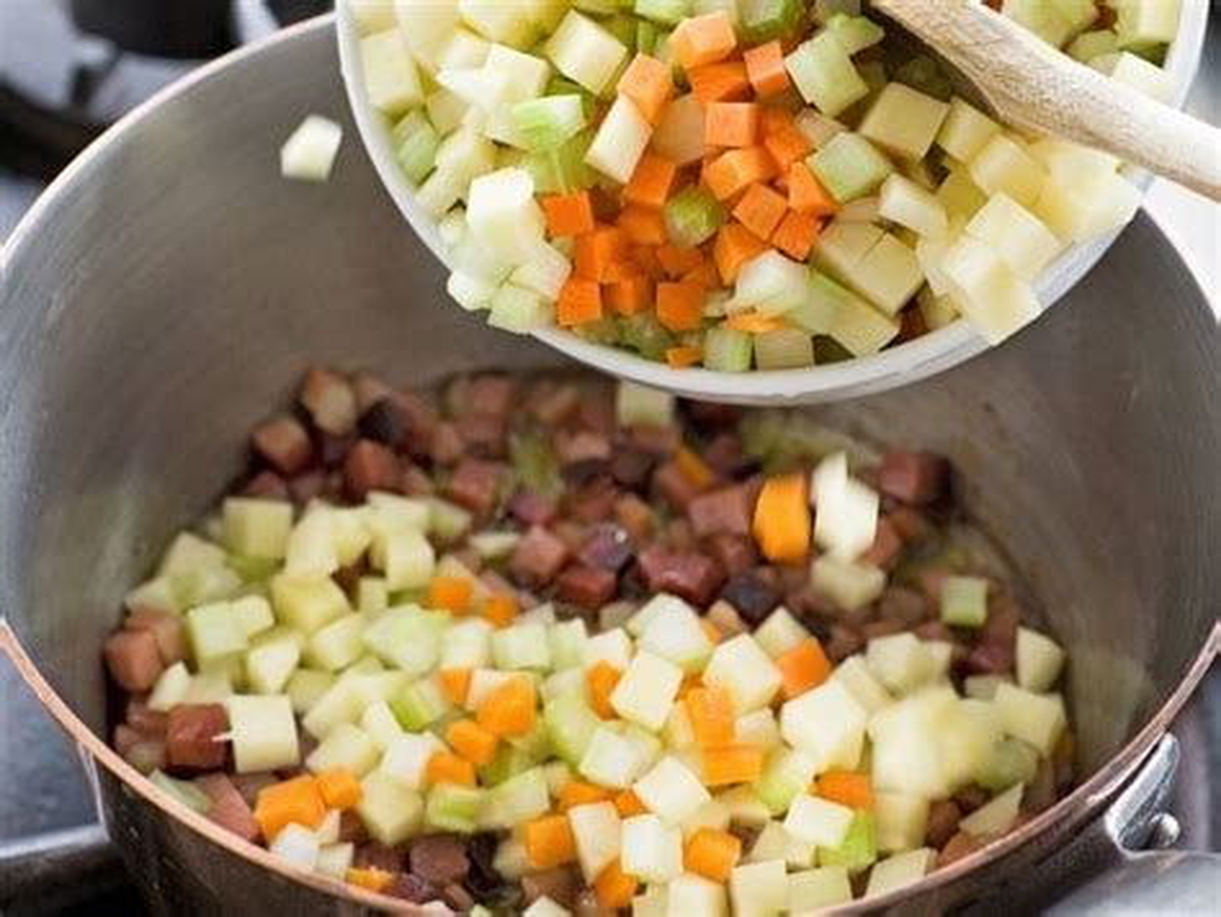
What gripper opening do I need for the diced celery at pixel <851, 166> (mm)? 9 millimeters
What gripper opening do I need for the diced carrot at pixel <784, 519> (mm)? 9 millimeters
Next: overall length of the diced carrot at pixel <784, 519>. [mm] 14 millimeters
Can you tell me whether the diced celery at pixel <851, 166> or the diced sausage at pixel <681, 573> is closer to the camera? the diced celery
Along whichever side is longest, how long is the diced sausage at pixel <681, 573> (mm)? 14 millimeters
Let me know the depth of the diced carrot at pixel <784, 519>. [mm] 521 millimeters
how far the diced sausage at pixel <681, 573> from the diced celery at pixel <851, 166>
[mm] 102 millimeters
